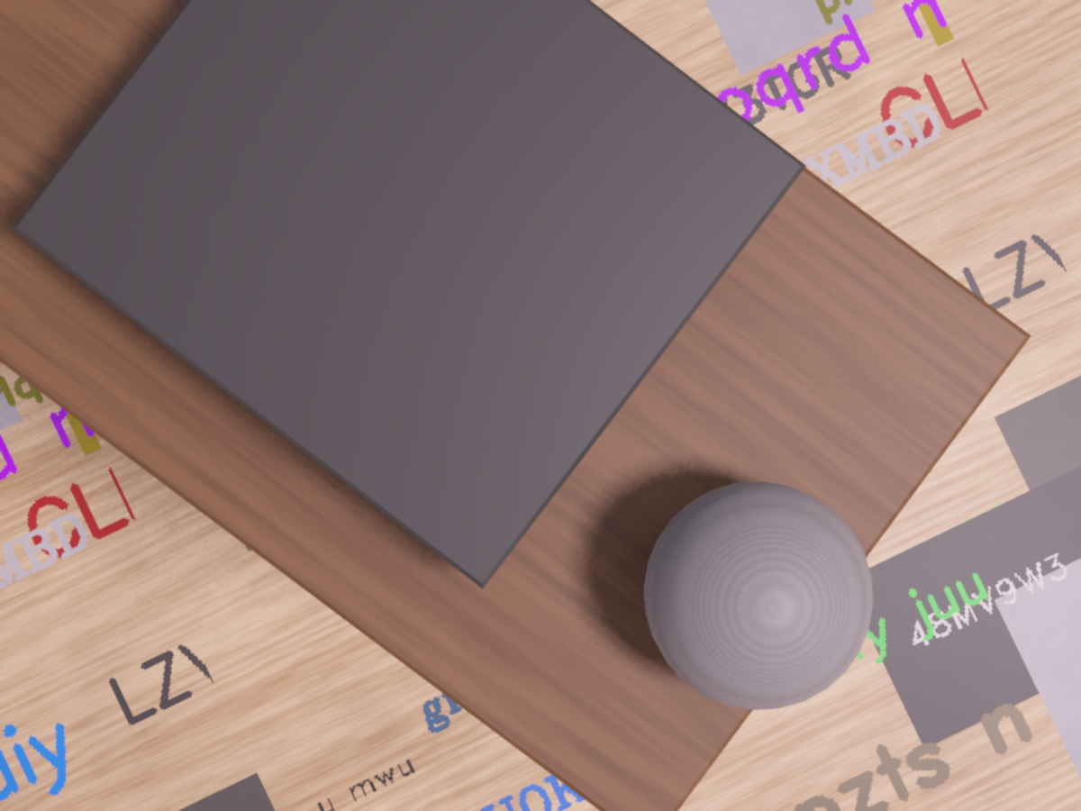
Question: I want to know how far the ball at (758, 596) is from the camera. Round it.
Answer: 0.25 m

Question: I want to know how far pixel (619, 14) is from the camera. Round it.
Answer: 0.61 m

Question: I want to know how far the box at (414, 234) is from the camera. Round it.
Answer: 0.26 m

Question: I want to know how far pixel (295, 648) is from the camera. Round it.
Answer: 0.60 m

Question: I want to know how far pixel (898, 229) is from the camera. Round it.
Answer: 0.61 m

